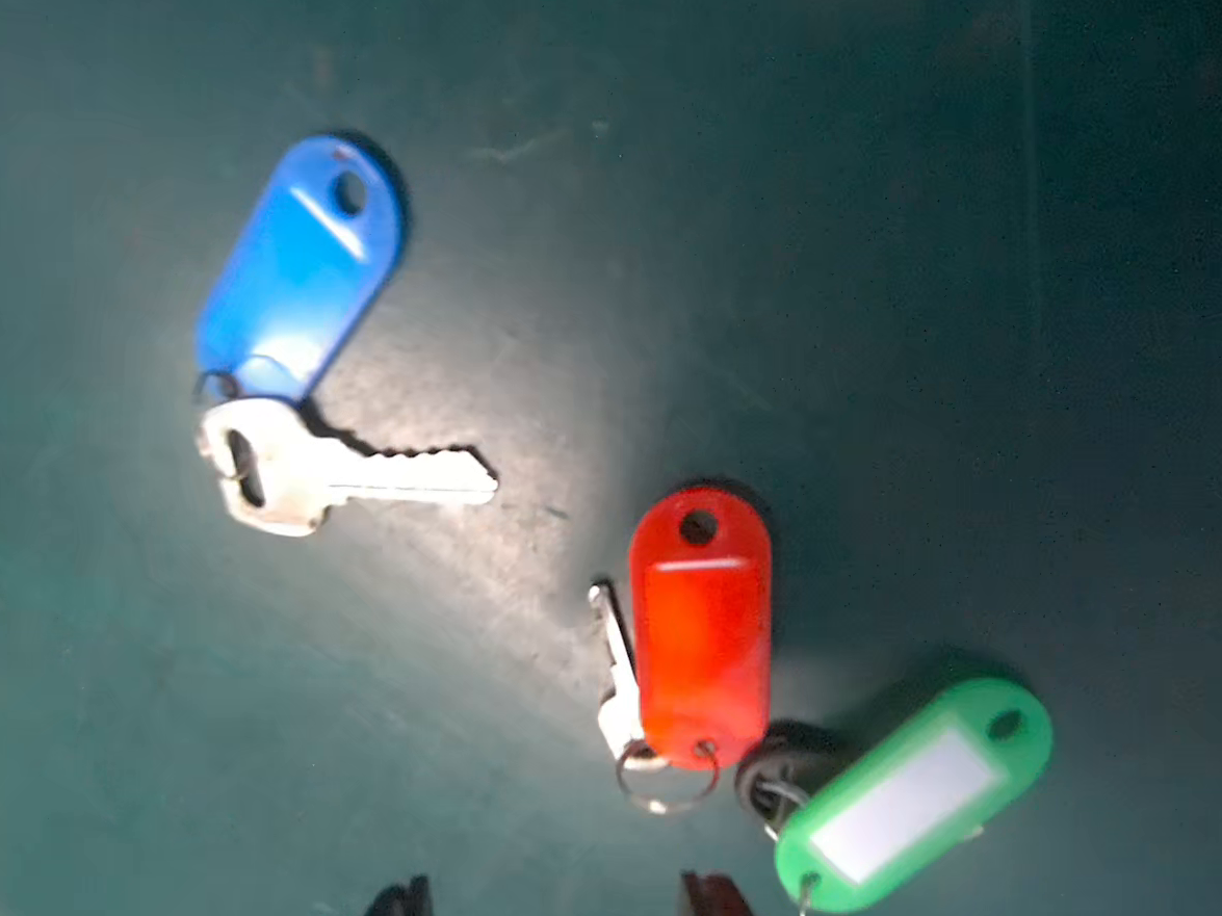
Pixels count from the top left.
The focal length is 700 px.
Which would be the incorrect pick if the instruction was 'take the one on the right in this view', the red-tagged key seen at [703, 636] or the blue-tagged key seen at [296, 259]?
the blue-tagged key
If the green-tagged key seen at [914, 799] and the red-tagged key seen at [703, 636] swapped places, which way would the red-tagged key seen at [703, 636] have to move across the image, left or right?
right
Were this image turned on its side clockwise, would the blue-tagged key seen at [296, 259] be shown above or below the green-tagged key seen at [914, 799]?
above
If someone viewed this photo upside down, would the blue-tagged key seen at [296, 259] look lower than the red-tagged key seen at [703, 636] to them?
yes
